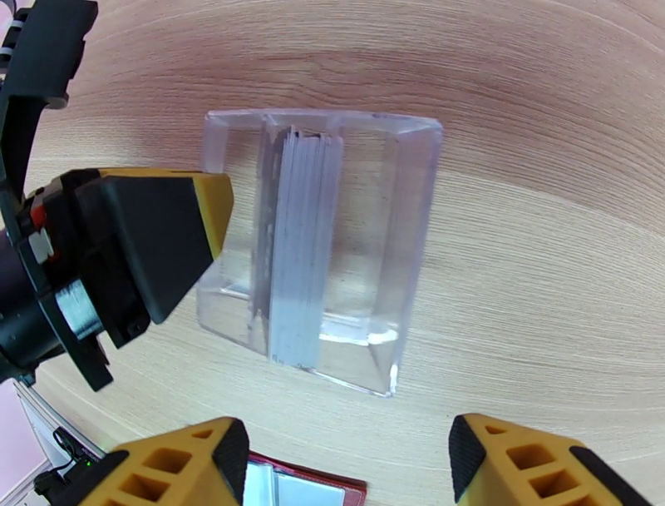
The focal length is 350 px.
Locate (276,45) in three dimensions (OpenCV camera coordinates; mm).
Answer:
(-39, -120, 164)

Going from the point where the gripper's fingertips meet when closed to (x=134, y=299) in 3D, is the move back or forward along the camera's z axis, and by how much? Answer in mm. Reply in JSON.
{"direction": "forward", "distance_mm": 27}

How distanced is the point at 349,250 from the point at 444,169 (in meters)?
0.06

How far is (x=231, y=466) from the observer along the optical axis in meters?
0.08

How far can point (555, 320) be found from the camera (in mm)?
167

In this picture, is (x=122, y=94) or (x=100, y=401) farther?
(x=100, y=401)

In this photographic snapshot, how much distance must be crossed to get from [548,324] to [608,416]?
10.5 cm

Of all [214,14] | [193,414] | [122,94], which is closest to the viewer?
[214,14]

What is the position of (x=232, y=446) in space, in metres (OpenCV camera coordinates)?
(-0.030, 0.049, 0.079)

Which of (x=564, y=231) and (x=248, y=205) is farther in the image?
(x=248, y=205)

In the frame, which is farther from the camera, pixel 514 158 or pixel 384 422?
pixel 384 422

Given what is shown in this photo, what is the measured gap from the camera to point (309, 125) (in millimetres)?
168

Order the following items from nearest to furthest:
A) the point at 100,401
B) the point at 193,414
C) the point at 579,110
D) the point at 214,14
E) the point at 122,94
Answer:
1. the point at 579,110
2. the point at 214,14
3. the point at 122,94
4. the point at 193,414
5. the point at 100,401

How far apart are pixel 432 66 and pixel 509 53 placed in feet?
0.14

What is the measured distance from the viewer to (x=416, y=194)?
0.17 metres

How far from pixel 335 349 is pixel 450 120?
0.460ft

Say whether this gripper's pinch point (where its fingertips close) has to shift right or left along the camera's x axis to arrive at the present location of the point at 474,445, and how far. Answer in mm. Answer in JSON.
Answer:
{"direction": "right", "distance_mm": 30}

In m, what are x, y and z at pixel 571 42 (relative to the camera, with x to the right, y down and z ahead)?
(0.123, -0.119, 0.128)

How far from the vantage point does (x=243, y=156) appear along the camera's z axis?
0.18 m

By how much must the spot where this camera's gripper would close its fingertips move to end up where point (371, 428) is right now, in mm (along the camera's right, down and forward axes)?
(14, 59, 119)

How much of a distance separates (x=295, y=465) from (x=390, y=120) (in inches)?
9.65

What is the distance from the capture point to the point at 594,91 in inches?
5.20

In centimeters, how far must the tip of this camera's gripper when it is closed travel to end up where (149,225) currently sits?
9.7

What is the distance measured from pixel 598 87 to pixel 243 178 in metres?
0.21

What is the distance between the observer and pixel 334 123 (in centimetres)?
16.6

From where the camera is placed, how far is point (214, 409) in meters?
0.24

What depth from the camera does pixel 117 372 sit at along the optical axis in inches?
10.19
